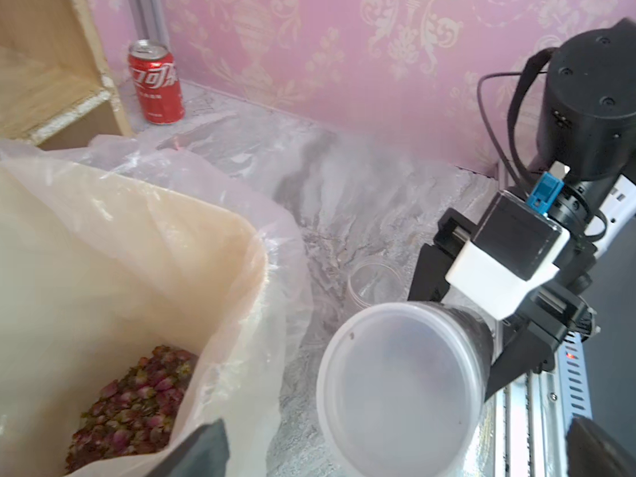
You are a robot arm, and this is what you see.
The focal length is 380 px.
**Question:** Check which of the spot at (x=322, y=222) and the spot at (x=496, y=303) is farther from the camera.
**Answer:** the spot at (x=322, y=222)

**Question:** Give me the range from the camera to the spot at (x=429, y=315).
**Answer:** approx. 123 millimetres

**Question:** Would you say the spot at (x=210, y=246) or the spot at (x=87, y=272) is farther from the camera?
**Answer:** the spot at (x=87, y=272)

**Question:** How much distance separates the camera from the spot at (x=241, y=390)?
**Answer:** approx. 209 millimetres

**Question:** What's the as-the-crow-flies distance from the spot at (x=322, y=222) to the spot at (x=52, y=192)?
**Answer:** approx. 379 millimetres

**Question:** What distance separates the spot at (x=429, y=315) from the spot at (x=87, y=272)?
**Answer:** approx. 325 millimetres

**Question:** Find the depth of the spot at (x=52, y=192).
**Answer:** approx. 283 millimetres

